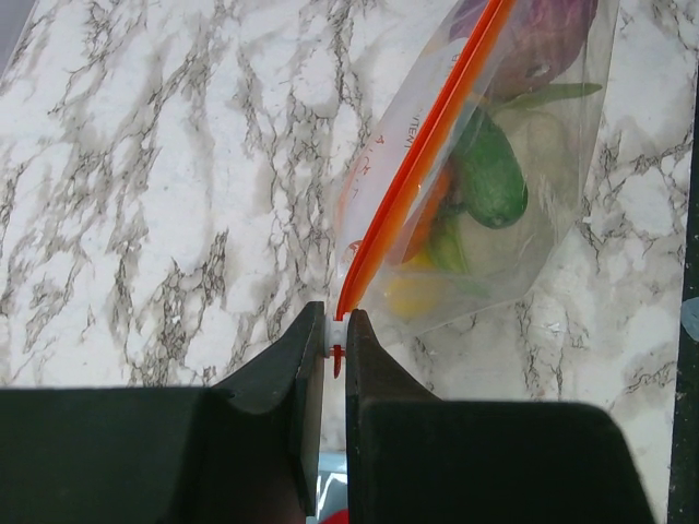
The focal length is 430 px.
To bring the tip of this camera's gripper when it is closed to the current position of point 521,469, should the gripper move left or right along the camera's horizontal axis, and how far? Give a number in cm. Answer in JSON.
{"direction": "right", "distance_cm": 1.8}

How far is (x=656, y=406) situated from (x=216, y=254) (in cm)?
36.9

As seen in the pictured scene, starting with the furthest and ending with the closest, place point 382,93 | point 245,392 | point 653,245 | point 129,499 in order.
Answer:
point 382,93, point 653,245, point 245,392, point 129,499

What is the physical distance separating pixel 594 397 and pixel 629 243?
0.124 meters

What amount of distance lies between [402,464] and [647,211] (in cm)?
39.0

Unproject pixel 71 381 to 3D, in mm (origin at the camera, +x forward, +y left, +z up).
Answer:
(379, 252, -102)

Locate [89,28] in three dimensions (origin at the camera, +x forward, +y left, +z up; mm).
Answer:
(483, 301, 272)

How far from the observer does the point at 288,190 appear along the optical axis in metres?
0.392

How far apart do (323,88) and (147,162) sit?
189mm

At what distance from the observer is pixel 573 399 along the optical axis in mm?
313

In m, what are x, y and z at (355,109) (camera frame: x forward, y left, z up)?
(0.402, -0.003, 0.148)

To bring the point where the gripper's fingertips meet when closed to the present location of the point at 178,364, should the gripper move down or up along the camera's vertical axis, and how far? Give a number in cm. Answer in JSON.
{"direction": "down", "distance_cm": 6.5}

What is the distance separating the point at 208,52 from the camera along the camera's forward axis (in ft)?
1.468

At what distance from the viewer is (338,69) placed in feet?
1.367

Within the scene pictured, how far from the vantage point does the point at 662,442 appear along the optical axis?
29.8 cm

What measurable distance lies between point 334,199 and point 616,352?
0.255 m

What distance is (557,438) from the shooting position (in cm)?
3.1

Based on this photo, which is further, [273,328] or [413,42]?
[413,42]

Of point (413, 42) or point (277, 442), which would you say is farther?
point (413, 42)

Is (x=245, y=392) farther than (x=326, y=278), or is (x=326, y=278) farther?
(x=326, y=278)

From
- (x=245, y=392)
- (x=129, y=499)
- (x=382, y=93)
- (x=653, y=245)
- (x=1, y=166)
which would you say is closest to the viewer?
(x=129, y=499)

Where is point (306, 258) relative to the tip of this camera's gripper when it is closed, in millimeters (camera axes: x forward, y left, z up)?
(224, 34, 27)

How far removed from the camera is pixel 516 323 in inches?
13.09

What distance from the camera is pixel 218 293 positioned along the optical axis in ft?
1.239

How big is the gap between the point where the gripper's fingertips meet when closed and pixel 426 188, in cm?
5.7

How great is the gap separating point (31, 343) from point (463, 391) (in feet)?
1.286

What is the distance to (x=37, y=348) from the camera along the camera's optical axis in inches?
15.45
